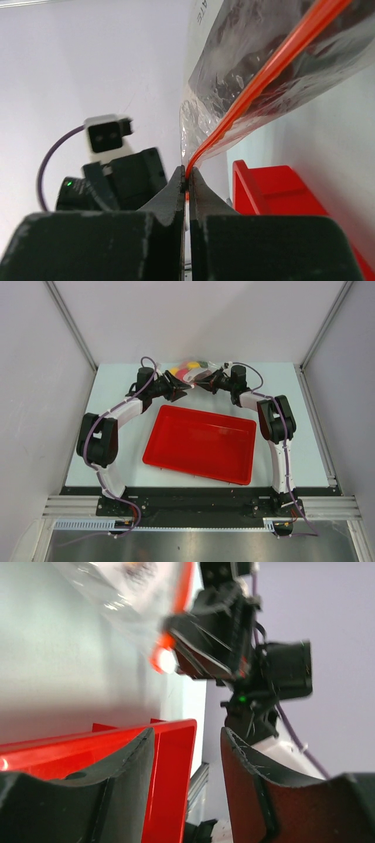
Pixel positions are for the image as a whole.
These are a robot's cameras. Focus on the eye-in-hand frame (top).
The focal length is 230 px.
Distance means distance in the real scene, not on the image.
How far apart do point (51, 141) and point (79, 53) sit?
0.957 ft

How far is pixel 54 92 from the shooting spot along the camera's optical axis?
67.8 centimetres

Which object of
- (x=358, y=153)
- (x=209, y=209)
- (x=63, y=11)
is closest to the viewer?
(x=209, y=209)

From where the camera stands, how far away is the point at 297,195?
0.903 feet

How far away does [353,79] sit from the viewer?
19.6 centimetres

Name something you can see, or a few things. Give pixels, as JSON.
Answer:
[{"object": "zip-top bag", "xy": [234, 58]}]

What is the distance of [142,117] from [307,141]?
1.770 feet

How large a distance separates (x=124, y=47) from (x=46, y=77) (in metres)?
0.245

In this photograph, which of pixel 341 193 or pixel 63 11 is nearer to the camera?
pixel 341 193

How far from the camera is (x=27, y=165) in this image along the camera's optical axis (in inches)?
29.23

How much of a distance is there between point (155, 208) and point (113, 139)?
21.8 cm

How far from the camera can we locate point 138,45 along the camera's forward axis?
2.154 ft

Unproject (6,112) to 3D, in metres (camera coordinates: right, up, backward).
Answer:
(-0.552, 0.089, -0.682)

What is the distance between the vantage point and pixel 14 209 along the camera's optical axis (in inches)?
31.10

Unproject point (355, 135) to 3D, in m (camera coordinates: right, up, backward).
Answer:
(0.148, 0.006, -0.203)

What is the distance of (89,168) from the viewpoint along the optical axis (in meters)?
0.241

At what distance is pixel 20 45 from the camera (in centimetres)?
63.0

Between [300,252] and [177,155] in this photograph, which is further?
[177,155]
